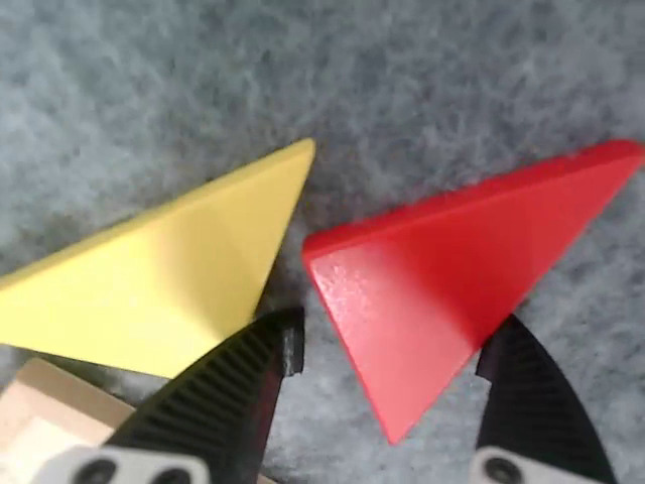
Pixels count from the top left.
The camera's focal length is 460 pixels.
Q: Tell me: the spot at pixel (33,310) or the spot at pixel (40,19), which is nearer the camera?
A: the spot at pixel (40,19)
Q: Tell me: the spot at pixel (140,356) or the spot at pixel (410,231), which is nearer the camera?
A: the spot at pixel (410,231)
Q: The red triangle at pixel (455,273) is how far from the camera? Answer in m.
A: ~0.100 meters
